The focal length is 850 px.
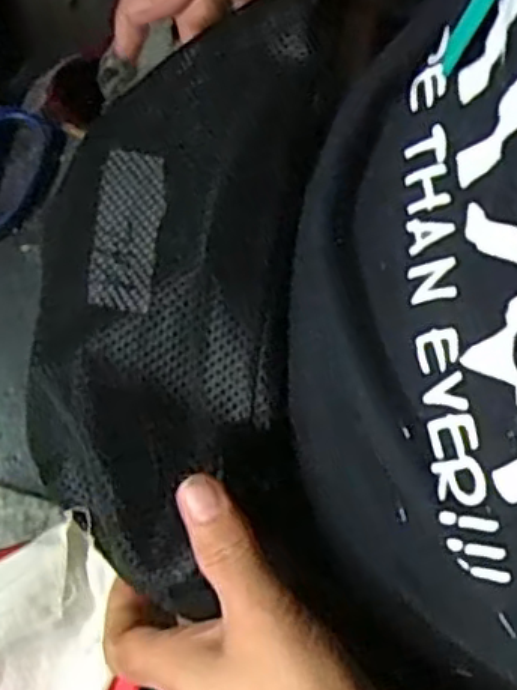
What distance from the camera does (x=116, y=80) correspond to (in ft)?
3.449

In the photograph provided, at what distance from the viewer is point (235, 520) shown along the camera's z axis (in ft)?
0.942

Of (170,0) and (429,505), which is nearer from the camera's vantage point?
(429,505)

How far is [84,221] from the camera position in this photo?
1.313 feet

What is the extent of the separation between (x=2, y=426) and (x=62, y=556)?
104mm

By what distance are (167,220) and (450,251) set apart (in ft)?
0.550

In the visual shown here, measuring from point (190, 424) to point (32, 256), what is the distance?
16.5cm

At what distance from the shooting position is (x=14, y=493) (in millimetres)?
409

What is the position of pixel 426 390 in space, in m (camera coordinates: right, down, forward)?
(0.049, 0.013, 0.246)

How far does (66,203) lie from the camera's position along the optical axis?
1.350 feet

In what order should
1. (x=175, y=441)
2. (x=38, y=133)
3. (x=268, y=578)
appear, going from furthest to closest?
(x=38, y=133) → (x=175, y=441) → (x=268, y=578)

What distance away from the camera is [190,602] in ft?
1.020

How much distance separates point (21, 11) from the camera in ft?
4.673

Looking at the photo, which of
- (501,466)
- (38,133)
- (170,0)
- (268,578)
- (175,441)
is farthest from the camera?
(38,133)

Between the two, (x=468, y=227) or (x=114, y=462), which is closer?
(x=468, y=227)

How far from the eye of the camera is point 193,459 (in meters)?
0.347

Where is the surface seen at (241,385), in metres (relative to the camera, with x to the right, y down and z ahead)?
(-0.007, 0.016, 0.344)

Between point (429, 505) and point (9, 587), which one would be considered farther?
point (9, 587)

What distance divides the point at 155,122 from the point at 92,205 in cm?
5.1

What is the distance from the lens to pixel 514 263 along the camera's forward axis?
0.212 m

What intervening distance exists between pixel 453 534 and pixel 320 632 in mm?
63

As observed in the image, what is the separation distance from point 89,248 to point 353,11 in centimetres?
16.0

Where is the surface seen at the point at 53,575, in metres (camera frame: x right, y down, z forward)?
(-0.084, 0.095, 0.357)
